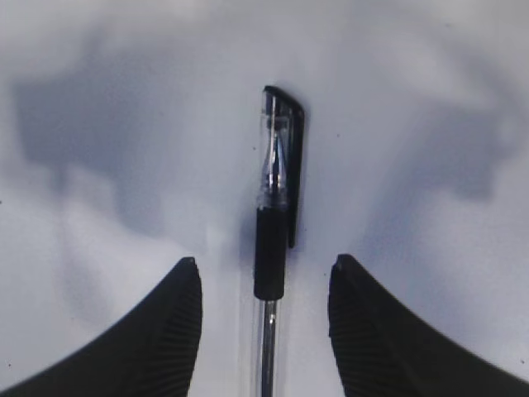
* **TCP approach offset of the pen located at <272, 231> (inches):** 0.4
